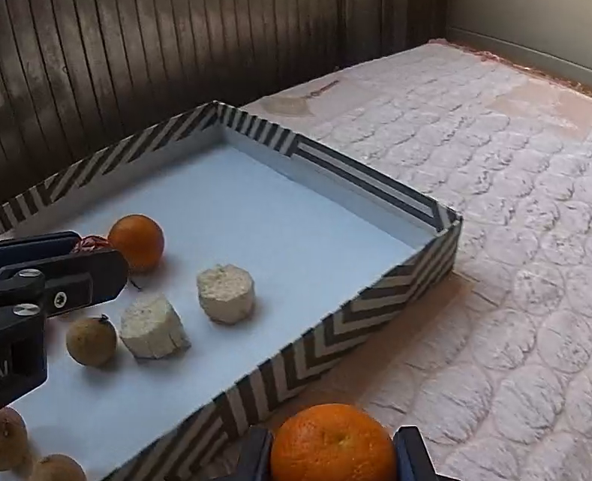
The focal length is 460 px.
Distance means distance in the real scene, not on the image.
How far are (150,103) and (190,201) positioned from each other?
24.7cm

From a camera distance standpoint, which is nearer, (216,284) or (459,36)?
(216,284)

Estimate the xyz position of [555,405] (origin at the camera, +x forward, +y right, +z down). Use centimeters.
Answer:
(17.2, 11.5, 6.9)

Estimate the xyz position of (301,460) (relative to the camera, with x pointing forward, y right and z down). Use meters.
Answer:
(0.096, 0.001, 0.049)

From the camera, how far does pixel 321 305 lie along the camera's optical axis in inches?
8.90

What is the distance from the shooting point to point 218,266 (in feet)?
0.76

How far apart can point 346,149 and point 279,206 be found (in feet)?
0.30

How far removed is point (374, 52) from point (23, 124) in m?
0.56

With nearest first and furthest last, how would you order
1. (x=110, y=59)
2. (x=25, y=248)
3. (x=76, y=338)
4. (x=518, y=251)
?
(x=25, y=248)
(x=76, y=338)
(x=518, y=251)
(x=110, y=59)

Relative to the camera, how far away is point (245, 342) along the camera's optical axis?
0.692 feet

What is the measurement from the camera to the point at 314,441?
0.10 meters

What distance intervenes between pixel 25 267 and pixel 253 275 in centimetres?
13.7

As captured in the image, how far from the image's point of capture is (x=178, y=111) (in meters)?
0.53

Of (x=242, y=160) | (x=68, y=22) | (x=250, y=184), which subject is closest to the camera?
(x=250, y=184)

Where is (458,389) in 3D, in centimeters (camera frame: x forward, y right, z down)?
(18.5, 7.1, 6.3)

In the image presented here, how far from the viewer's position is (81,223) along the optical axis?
11.87 inches

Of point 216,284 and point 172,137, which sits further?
point 172,137

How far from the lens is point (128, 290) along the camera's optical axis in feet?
0.80

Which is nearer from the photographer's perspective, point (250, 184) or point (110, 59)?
point (250, 184)

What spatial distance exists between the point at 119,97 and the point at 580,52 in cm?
68.4

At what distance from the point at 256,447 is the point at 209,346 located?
11.4 centimetres

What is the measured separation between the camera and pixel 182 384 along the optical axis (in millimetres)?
195

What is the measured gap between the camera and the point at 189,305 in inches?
9.18
